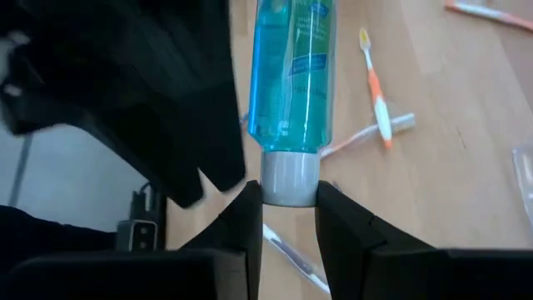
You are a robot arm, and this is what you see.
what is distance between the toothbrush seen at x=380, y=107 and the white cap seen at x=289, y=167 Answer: It comes to 274 millimetres.
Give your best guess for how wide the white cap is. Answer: Close to 21 millimetres.
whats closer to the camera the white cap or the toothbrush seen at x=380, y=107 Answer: The white cap is closest.
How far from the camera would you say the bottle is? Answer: It's 96 millimetres away.
